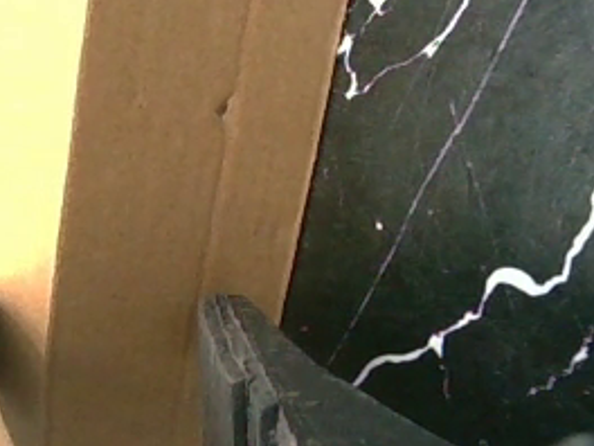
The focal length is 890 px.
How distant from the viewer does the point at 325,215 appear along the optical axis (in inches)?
6.11

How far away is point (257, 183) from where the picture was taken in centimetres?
14.2

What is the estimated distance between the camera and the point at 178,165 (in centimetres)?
12.9

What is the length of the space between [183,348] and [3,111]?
0.047 meters

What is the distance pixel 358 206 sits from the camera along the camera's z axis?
15.0cm

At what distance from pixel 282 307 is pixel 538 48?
0.210 ft

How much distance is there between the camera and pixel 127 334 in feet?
0.438

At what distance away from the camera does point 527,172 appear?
128 mm

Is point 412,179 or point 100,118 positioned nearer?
point 100,118

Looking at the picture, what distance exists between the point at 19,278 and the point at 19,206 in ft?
0.036

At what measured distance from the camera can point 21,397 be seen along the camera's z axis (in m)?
0.132

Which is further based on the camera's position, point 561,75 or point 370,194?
point 370,194

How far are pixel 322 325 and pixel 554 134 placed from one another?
53 millimetres

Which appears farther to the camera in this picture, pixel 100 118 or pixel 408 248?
pixel 408 248

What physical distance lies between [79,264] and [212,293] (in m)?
0.027

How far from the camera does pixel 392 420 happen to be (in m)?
0.092

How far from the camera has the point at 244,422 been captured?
107mm

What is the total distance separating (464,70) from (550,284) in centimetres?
3.3

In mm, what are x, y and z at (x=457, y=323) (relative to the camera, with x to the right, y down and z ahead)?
(23, 15, 138)

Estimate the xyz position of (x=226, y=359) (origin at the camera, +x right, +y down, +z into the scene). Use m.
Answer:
(-0.010, 0.018, 0.117)

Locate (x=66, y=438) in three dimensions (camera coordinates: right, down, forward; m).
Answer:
(-0.035, 0.033, 0.133)
